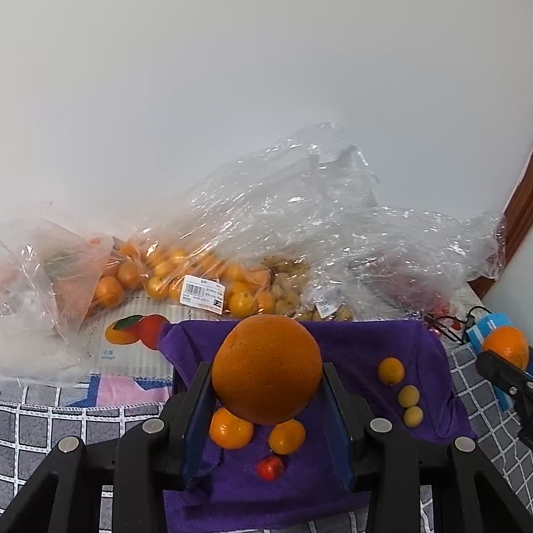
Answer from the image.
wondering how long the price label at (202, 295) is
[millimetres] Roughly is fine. That's around 56 millimeters.
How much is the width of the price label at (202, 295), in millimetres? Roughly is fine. Around 37 millimeters across.
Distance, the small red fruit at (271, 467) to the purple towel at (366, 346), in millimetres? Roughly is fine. 198 millimeters or so.
